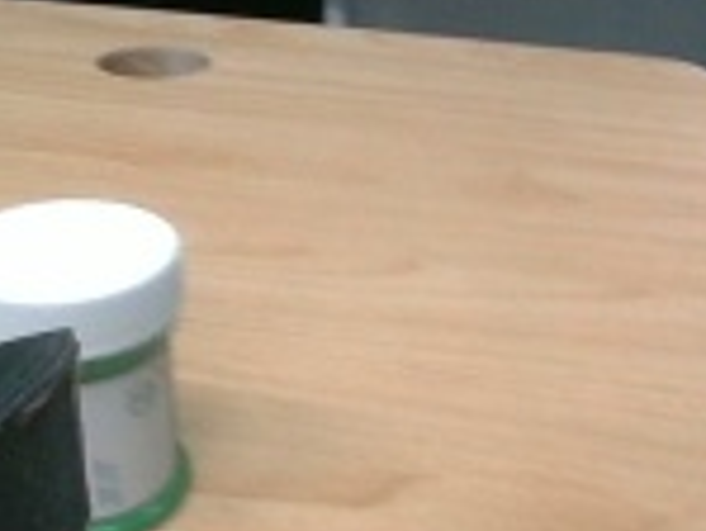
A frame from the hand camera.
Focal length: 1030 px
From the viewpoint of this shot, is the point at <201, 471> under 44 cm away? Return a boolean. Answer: True
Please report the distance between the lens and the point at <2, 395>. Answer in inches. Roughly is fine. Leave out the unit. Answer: 3
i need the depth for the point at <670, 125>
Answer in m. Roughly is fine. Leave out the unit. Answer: 0.42
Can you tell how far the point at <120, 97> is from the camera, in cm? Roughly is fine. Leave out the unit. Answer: 42
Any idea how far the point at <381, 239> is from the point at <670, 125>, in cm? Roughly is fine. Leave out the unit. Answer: 16
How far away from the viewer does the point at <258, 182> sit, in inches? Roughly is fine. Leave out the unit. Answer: 14
